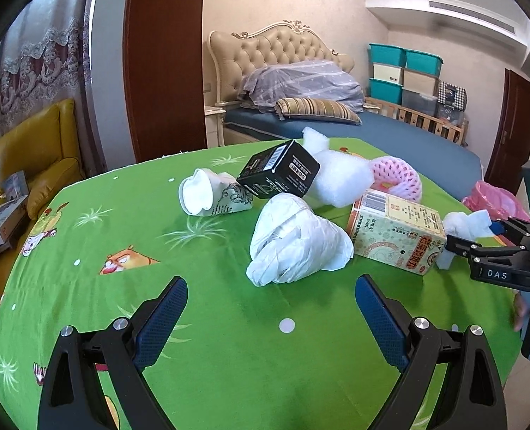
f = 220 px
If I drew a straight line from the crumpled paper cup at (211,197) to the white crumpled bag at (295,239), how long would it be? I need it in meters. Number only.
0.105
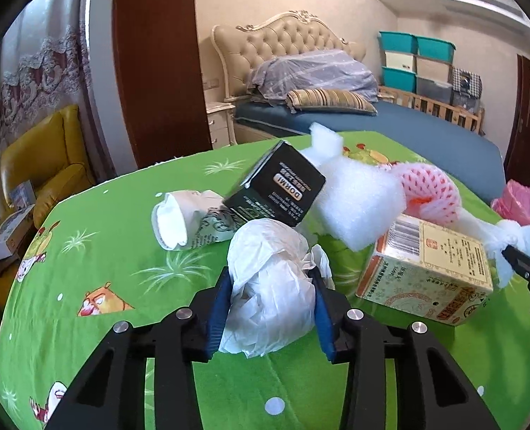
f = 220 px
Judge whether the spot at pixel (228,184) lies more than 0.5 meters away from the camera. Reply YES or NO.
NO.
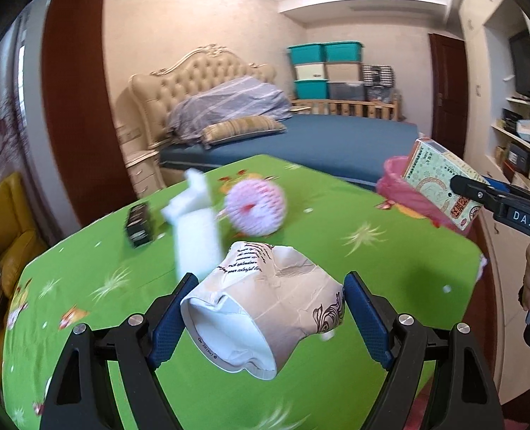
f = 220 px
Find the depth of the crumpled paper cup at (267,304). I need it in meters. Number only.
0.079
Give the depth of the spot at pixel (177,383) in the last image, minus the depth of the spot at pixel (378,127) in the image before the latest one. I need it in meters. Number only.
-0.801
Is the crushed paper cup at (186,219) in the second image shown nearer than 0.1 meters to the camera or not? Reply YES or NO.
NO.
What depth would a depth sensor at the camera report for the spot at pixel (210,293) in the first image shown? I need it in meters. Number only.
0.169
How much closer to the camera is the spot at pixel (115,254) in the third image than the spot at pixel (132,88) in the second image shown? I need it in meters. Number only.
0.172
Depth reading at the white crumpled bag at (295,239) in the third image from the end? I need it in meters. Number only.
0.150
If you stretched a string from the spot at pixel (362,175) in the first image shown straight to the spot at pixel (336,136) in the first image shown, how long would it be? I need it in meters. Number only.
0.948
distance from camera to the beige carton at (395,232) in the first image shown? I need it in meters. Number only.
0.169
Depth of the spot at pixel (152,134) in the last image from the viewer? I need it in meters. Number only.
1.716
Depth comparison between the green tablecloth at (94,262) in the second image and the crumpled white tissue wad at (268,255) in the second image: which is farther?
green tablecloth
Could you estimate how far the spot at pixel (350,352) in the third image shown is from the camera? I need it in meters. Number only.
0.147
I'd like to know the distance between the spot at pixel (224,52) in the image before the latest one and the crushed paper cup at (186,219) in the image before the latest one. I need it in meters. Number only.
1.861
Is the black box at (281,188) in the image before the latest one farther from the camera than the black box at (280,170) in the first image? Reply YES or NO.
NO.
